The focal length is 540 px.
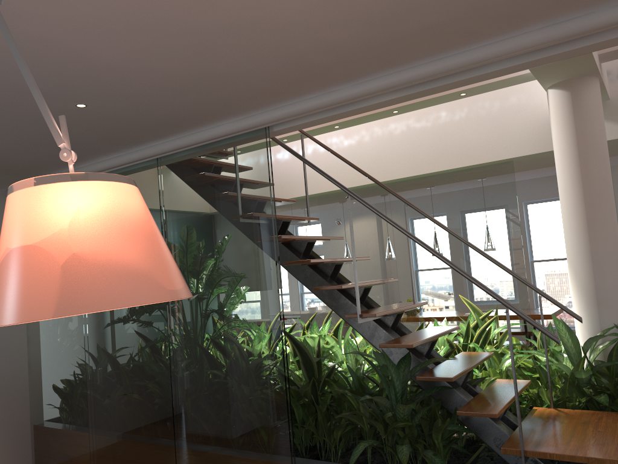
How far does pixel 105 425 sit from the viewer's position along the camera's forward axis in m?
3.82

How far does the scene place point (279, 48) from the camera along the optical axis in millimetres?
2166

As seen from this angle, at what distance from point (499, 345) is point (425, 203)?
1.50 metres

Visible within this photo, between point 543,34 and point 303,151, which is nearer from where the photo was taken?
point 543,34

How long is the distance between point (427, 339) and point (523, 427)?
657mm

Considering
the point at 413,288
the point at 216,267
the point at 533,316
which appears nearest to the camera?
the point at 216,267

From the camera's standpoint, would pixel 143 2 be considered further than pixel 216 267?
No

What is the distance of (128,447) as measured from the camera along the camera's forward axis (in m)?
3.68

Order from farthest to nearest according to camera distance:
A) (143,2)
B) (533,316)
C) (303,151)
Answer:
(533,316) → (303,151) → (143,2)

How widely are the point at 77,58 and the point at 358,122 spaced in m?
2.91

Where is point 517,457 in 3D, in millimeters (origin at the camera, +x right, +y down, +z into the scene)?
(1070, 1154, 2747)

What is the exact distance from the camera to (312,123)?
302cm

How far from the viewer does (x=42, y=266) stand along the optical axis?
84cm

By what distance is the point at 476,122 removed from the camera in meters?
4.72

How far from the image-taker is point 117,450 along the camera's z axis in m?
3.74

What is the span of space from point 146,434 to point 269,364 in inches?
46.8

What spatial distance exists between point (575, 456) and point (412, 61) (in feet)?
6.25

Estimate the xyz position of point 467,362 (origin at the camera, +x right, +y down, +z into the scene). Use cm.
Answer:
(91, 75, 307)

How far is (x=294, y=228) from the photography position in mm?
5963

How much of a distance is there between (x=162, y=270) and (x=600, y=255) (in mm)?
3293

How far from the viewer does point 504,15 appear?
80.4 inches

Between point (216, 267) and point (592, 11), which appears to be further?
point (216, 267)

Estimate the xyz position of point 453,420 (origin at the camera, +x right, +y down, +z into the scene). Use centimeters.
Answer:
(77, 100, 284)
